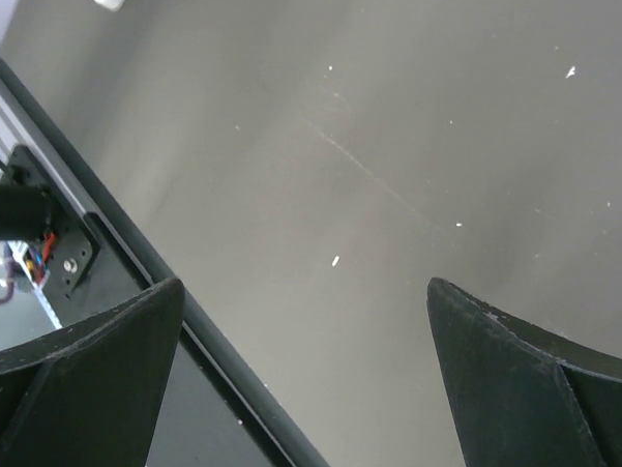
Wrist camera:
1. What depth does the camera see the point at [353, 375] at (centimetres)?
29.0 centimetres.
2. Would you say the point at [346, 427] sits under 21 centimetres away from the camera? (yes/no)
No.
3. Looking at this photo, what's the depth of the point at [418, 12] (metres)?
0.271 metres.
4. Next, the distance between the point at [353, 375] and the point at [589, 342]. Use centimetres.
14.8 centimetres.
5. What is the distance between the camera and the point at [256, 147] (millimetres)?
333 millimetres.
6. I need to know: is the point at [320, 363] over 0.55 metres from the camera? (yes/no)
No.
